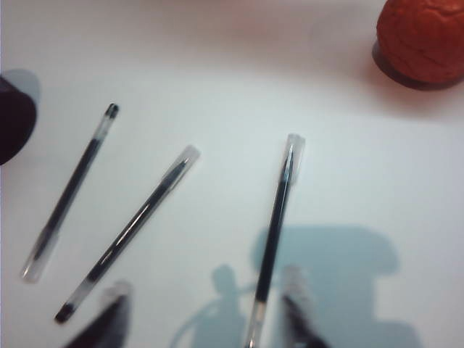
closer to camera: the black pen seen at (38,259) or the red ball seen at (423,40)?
The red ball is the nearer one.
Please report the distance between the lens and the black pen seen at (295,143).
24.2 centimeters or so.
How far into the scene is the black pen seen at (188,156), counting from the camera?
The black pen seen at (188,156) sits about 25.8 centimeters away.
